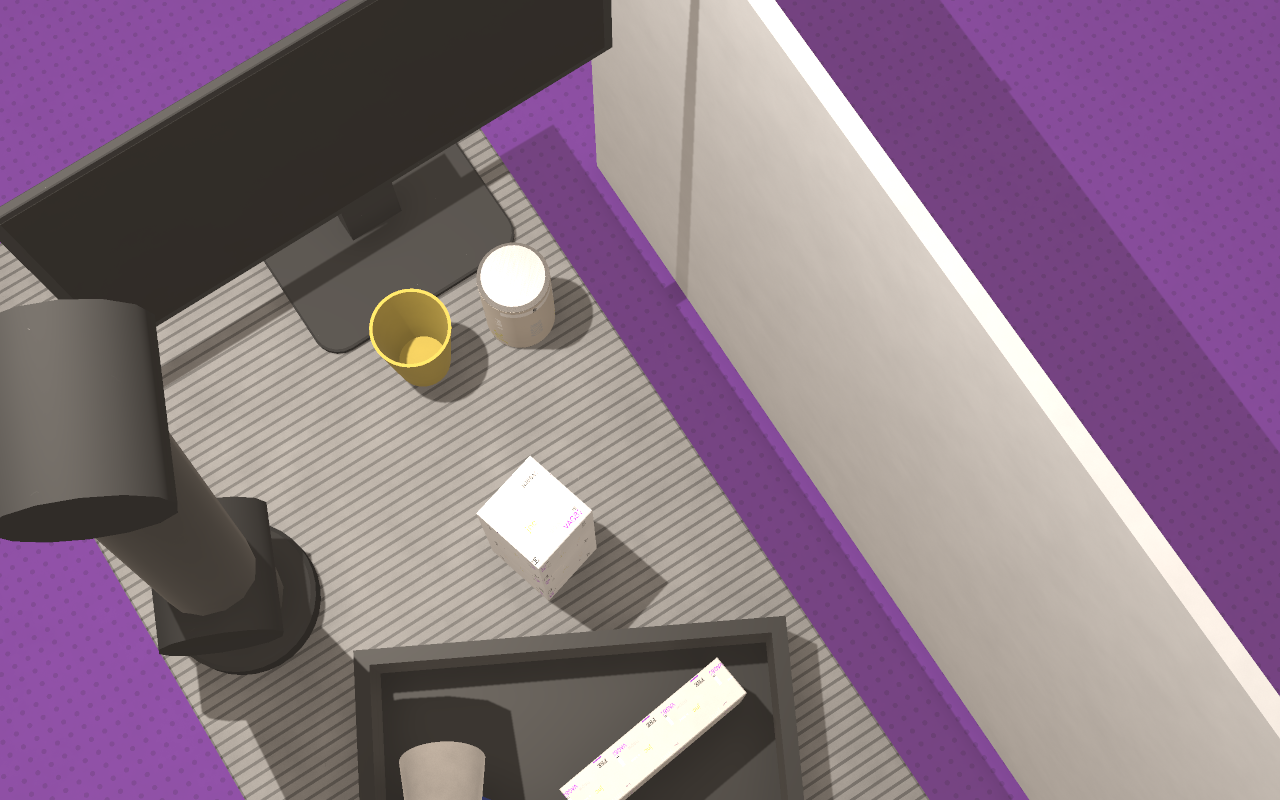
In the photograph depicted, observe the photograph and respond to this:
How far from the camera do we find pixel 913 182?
256.2 cm

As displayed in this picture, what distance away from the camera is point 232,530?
4.536ft

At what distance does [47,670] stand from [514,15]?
1.293m

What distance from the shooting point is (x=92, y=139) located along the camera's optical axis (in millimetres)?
2573

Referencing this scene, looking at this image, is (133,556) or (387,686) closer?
(133,556)

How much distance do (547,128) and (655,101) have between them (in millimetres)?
542

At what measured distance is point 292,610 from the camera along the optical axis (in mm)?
1637

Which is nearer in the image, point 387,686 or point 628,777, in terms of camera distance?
point 628,777

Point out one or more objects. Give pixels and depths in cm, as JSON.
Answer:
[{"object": "cup", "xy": [413, 335], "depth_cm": 172.7}]

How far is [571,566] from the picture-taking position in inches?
64.44

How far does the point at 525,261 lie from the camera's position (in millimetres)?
1629

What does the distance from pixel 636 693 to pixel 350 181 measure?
52.7 cm

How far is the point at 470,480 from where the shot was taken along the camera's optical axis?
5.587 ft

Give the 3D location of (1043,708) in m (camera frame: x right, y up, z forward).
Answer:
(0.449, -0.343, 2.023)

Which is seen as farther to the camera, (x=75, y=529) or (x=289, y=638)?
(x=289, y=638)

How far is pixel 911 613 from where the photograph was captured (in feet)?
7.740

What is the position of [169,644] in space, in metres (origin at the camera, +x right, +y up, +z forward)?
(-0.385, -0.200, 1.486)

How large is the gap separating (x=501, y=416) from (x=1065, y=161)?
1.178m
